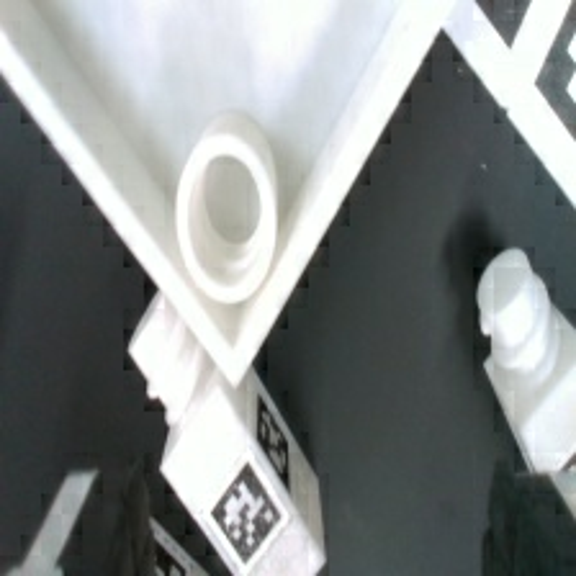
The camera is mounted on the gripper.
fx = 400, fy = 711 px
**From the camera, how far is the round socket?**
approximately 16.3 cm

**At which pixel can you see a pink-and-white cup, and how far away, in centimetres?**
not found

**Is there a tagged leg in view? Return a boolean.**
true

